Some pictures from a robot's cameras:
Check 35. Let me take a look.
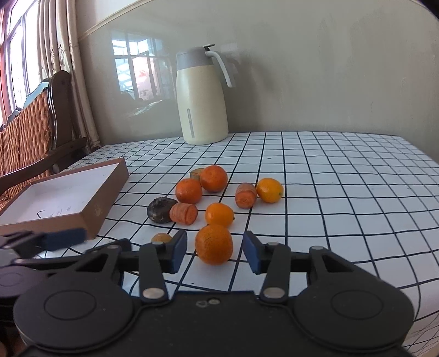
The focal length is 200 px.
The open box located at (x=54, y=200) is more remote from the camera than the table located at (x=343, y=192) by 4.2 in.
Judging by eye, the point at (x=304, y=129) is 22.7 in from the camera.
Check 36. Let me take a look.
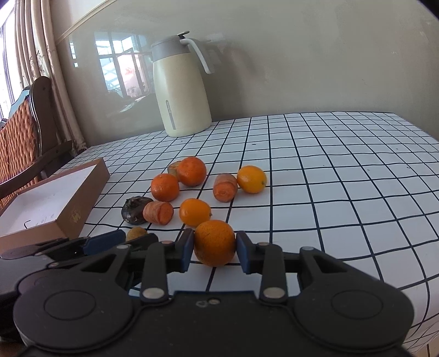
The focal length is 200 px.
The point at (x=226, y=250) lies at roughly 5.0 in from the camera.
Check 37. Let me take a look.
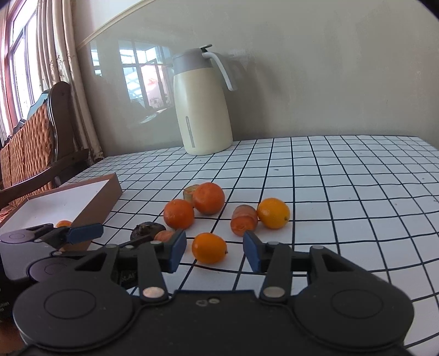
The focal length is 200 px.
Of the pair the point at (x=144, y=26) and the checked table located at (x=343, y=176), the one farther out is the point at (x=144, y=26).
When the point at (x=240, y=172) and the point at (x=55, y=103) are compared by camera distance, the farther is the point at (x=55, y=103).
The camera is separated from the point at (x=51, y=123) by 24.2 in.
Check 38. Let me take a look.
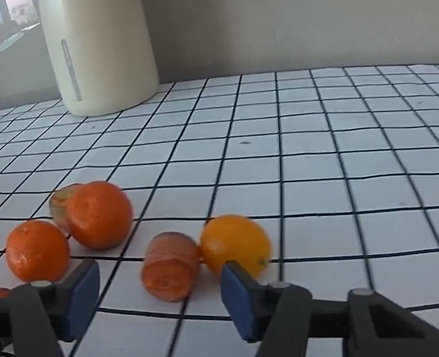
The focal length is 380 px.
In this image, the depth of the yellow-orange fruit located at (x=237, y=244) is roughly 7.1 in.
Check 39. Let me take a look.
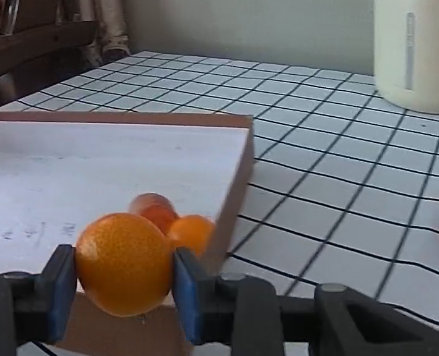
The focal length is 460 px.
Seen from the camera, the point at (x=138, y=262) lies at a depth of 5.2 in.
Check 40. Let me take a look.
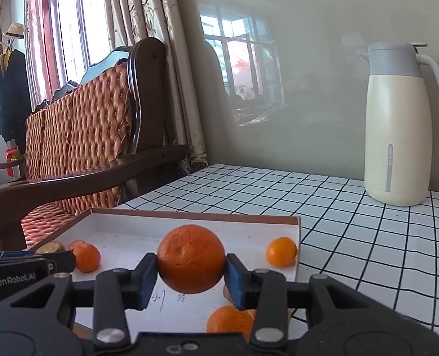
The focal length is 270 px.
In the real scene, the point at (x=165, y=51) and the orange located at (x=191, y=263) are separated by 29.6 in, point to point.
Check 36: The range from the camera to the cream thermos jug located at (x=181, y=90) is 18.1 in.
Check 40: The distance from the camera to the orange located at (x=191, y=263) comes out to 5.0 in.
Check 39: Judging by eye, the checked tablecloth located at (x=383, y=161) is 14.9 in from the camera.
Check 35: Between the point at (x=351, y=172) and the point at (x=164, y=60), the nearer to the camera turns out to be the point at (x=351, y=172).
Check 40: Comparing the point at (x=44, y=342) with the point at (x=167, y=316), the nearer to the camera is the point at (x=44, y=342).
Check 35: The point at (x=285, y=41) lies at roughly 18.2 in from the camera.
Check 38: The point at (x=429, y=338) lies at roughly 2.6 in from the camera.
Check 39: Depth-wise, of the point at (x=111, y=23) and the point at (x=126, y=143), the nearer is the point at (x=126, y=143).
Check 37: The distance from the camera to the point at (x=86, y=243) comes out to 9.6 in.
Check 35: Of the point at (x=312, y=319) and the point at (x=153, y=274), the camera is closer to the point at (x=312, y=319).
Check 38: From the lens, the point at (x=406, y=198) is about 9.2 in away.
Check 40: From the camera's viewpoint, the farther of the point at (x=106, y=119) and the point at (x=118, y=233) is the point at (x=106, y=119).
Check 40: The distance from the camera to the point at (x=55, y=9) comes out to 58.9 in.
